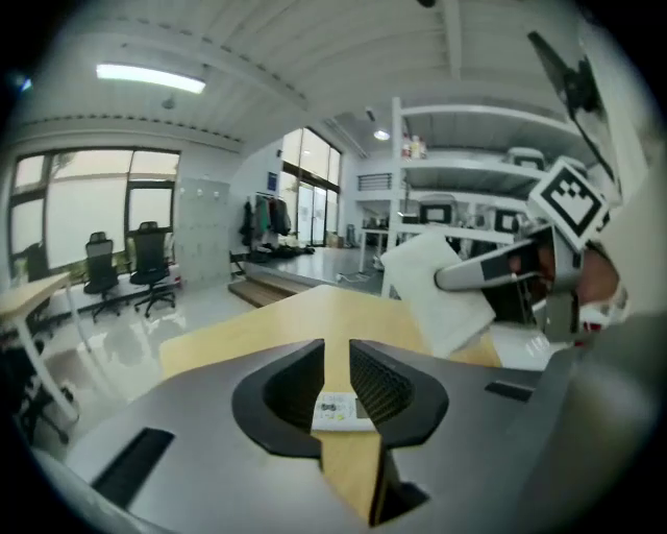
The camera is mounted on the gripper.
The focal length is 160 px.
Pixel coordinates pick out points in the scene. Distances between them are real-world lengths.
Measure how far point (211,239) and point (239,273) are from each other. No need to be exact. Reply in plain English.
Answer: The actual distance between point (211,239) and point (239,273) is close to 92 cm.
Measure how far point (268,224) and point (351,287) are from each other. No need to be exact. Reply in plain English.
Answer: The actual distance between point (268,224) and point (351,287) is close to 229 cm.
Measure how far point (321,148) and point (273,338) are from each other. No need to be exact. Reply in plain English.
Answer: The actual distance between point (321,148) and point (273,338) is close to 642 cm.
